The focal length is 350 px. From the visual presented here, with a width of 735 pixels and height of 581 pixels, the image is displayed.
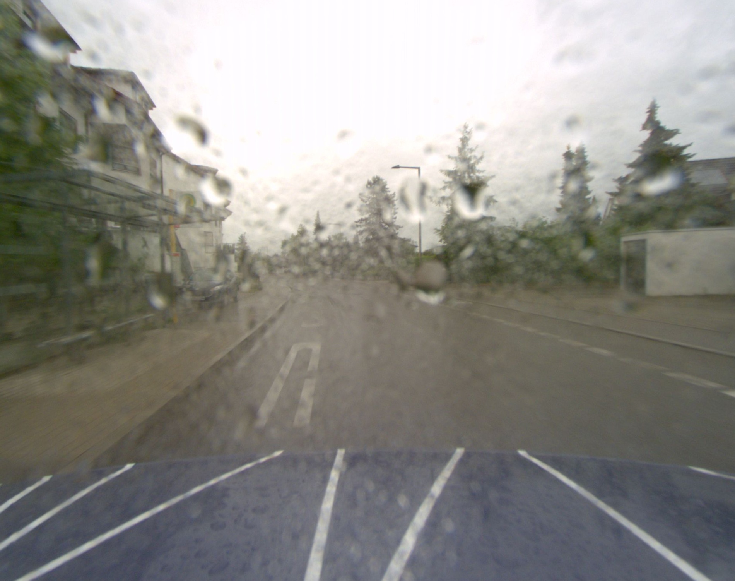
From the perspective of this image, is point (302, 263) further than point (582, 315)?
Yes

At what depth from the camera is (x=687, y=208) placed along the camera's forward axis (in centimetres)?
2289

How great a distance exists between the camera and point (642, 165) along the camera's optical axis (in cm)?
2594

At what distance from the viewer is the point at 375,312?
1317 centimetres

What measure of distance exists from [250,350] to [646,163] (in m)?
30.7

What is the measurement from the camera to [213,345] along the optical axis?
23.0 feet

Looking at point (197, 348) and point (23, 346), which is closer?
point (23, 346)

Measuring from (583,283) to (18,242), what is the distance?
23811 millimetres

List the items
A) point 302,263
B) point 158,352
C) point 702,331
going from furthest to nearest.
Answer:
1. point 302,263
2. point 702,331
3. point 158,352

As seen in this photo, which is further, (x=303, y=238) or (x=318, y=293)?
(x=303, y=238)

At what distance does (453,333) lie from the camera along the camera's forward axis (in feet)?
28.2

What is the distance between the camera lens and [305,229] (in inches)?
3062

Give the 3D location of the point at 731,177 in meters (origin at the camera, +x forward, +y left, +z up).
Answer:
(26.84, -25.84, 8.12)

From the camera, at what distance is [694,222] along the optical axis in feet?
76.5

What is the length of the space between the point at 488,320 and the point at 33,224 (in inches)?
407

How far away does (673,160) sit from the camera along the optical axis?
84.5ft

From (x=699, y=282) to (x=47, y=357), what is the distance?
1895cm

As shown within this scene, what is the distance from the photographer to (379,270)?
4017 cm

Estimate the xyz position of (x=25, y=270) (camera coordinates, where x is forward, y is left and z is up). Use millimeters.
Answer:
(5212, 5485, 317)

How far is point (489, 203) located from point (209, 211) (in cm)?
2741

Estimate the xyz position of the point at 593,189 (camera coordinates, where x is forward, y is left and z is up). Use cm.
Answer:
(3653, -2239, 1016)

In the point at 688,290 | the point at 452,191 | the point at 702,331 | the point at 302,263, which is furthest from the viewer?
the point at 302,263

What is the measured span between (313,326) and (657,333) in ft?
25.8
